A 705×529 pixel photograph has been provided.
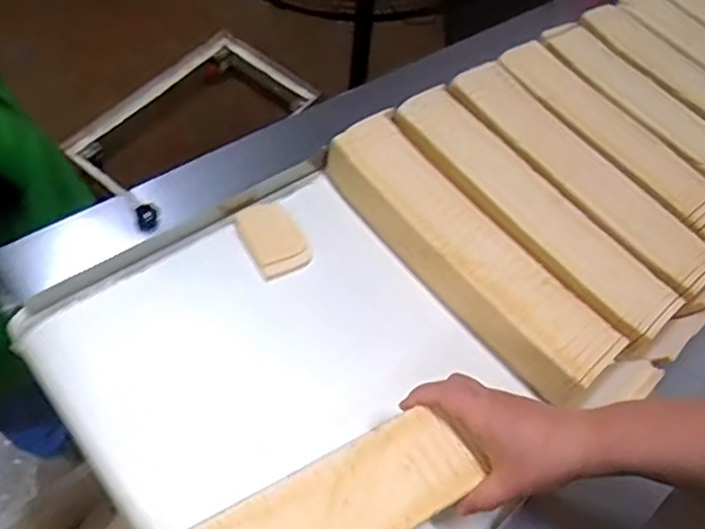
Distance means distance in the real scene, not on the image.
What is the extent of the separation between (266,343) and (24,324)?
217 mm

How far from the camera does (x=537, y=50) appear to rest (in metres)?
0.825

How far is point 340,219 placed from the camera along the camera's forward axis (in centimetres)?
68.5

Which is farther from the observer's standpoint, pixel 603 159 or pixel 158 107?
pixel 158 107

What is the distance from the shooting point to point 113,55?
8.500 feet

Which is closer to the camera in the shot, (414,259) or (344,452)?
(344,452)

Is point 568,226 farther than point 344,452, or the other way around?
point 568,226

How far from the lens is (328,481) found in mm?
479

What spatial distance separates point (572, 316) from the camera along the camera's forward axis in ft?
1.988

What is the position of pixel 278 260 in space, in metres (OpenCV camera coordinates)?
(-0.075, -0.004, 0.654)

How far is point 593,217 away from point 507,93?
0.608ft

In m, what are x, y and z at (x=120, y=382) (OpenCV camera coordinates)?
(-0.207, 0.105, 0.575)

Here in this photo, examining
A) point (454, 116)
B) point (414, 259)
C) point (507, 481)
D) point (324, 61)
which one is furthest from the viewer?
point (324, 61)

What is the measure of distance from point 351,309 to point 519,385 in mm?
178

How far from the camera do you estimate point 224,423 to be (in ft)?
1.965

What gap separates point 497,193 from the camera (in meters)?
0.691

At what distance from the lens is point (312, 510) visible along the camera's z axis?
47.0 centimetres

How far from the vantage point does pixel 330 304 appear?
65.1cm

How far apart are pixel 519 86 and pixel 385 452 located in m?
0.486

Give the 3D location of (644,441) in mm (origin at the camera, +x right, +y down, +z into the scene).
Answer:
(186, 113, 416)

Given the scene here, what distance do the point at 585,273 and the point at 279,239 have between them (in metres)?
0.311

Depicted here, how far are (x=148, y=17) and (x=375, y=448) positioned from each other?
2423 millimetres

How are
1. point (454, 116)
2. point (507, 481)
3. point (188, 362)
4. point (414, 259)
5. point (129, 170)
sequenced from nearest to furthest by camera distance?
point (507, 481), point (188, 362), point (414, 259), point (454, 116), point (129, 170)
